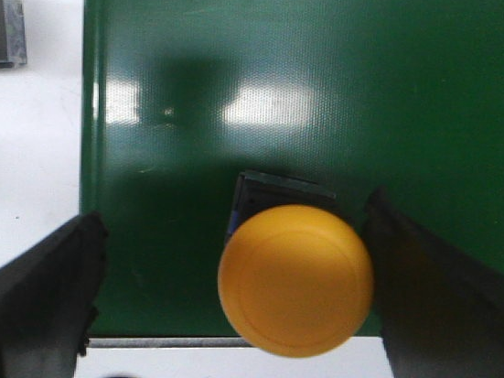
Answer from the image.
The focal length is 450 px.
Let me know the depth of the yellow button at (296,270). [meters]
0.111m.
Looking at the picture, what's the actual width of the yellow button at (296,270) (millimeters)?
39mm.
